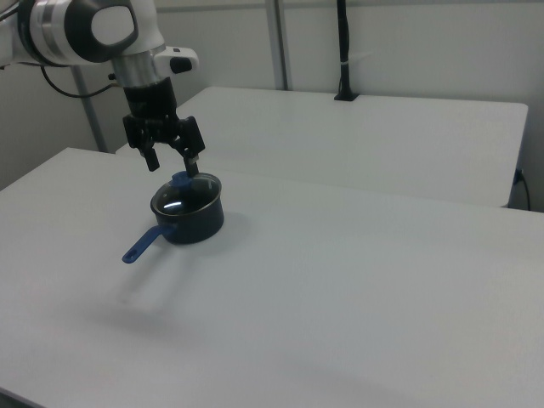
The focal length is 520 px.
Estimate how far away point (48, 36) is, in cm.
67.8
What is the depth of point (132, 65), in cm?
76.6
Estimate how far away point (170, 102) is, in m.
0.82
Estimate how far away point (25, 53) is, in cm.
72.0
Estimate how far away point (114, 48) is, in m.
0.70
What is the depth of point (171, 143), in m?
0.84
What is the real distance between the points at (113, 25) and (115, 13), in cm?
1.7
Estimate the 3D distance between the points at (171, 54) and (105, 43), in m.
0.12
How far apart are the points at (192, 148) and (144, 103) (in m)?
0.10
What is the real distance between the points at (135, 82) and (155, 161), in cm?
18.0
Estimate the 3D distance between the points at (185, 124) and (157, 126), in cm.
6.1
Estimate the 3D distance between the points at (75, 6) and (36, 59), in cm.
12.0
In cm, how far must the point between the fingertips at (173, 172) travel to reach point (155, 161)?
4.6
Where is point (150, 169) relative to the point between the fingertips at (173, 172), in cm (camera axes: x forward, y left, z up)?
1.3, 4.3, 0.5
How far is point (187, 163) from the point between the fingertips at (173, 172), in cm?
5.8
